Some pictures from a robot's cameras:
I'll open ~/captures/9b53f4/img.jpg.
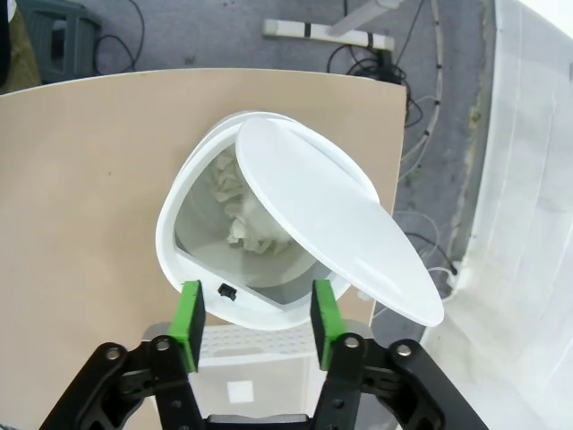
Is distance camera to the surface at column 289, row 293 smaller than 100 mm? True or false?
false
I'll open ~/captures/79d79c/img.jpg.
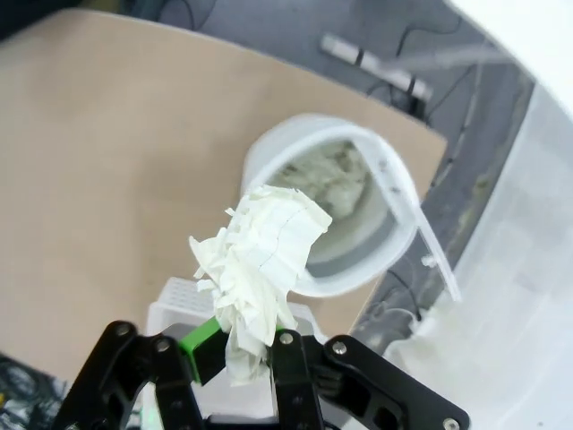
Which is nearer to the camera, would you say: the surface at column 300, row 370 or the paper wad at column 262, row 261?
the surface at column 300, row 370
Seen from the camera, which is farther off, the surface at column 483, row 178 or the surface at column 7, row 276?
the surface at column 483, row 178
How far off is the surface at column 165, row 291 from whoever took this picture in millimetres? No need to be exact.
about 365 mm
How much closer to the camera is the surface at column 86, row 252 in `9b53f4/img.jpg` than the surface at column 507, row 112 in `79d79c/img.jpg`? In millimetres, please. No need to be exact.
964 mm
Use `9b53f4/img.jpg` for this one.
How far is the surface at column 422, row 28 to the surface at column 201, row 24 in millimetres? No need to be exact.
about 875 mm
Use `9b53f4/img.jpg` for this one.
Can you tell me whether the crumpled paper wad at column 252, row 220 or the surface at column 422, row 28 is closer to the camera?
the crumpled paper wad at column 252, row 220
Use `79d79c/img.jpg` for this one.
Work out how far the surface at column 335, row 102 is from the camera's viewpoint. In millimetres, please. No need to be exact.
about 342 mm
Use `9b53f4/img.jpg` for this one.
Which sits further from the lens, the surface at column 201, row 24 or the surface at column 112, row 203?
the surface at column 201, row 24
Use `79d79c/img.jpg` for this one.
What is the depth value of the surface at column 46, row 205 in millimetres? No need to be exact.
about 339 mm
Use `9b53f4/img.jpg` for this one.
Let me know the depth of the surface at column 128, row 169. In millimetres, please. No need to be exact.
about 291 mm
